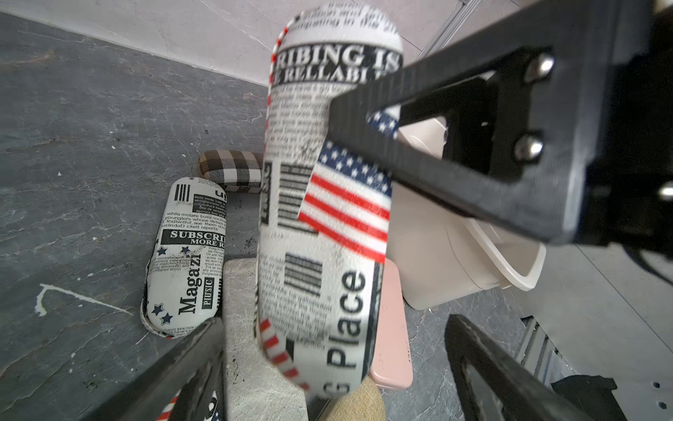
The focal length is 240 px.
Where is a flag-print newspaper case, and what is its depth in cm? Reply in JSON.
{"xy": [326, 192], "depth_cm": 8.7}
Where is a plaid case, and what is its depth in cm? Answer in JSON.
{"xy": [230, 168], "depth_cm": 31.3}
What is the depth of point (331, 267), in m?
0.085
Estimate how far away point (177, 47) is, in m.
0.447
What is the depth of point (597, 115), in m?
0.060
